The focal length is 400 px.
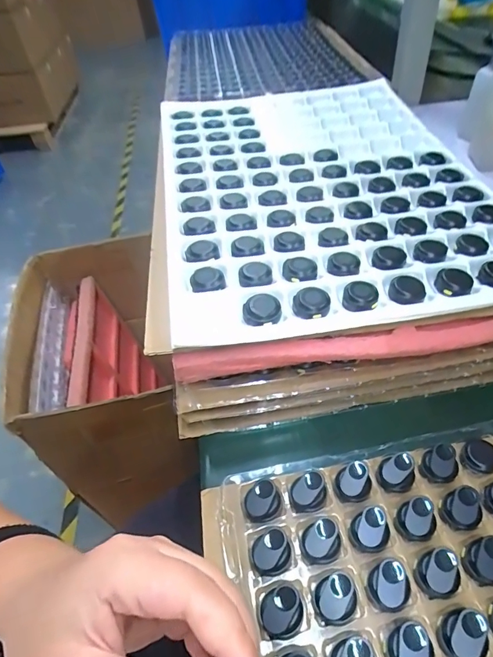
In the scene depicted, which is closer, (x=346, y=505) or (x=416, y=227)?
(x=346, y=505)

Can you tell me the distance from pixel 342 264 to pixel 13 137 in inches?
106.27

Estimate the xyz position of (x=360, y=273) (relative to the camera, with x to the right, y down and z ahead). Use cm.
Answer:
(10.1, -4.6, 34.8)

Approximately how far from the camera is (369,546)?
25.4 cm

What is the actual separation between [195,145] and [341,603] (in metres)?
0.521

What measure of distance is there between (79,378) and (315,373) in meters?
0.468

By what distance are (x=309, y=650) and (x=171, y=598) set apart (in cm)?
13.7

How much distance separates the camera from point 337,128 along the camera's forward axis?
0.554 metres

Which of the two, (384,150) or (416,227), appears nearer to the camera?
(416,227)

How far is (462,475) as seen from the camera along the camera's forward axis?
28.6cm

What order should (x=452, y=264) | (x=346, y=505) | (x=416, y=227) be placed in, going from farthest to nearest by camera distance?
(x=416, y=227)
(x=452, y=264)
(x=346, y=505)

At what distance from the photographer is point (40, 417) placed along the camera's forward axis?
540mm

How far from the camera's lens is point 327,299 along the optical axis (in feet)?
1.078

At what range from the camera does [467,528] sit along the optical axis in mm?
258

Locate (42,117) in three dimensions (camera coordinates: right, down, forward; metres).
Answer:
(-1.011, -1.040, 2.292)

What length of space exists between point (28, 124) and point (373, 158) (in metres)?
2.367

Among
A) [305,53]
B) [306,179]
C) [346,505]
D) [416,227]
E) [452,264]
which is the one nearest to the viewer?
[346,505]

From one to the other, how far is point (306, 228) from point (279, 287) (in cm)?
9.2

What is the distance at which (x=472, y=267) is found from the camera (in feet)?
1.123

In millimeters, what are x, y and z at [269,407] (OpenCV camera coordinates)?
(21, 71, 345)

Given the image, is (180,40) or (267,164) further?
(180,40)

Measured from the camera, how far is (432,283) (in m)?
0.336

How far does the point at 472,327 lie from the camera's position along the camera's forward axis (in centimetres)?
31.9
